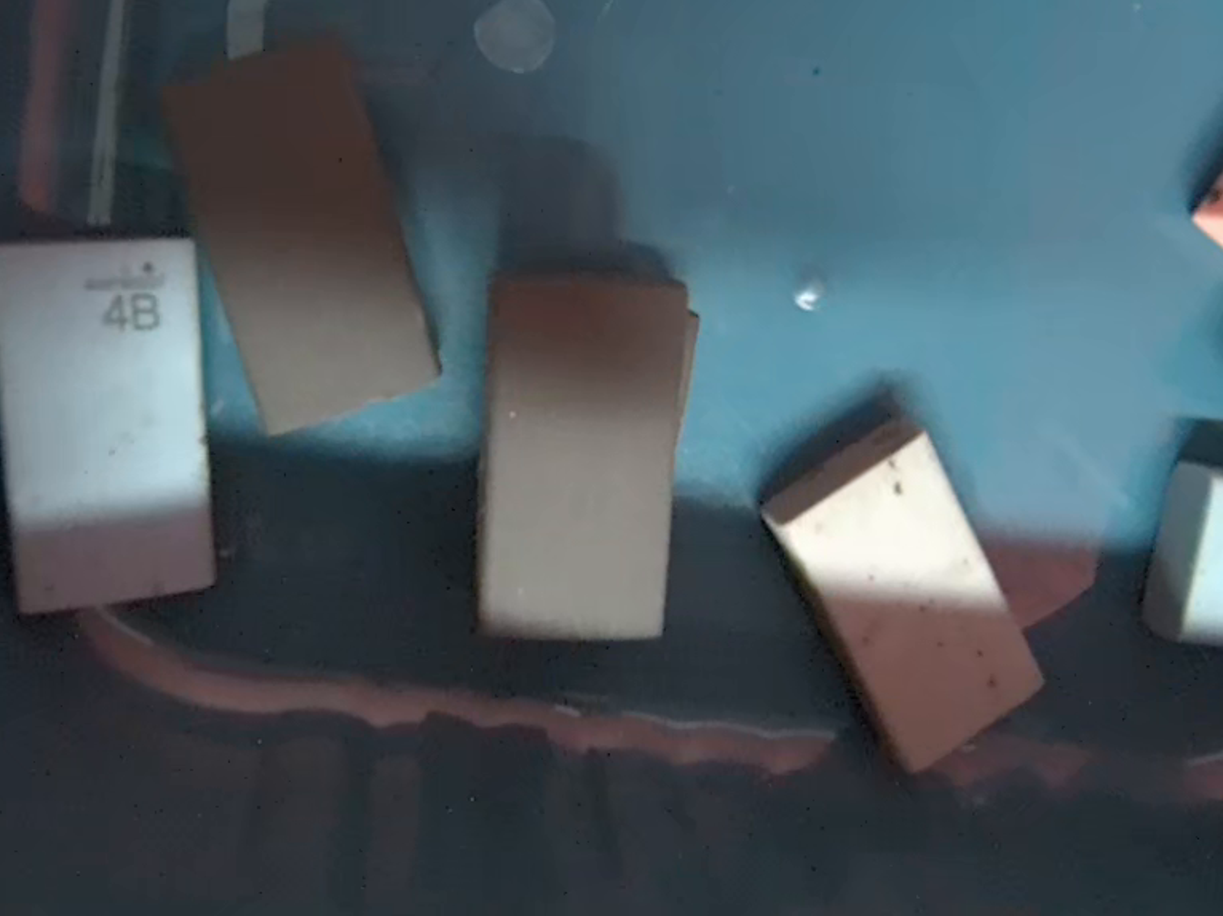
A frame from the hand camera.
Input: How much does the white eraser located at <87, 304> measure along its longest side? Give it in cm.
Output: around 4.4 cm
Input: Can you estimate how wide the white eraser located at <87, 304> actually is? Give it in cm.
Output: around 2.4 cm
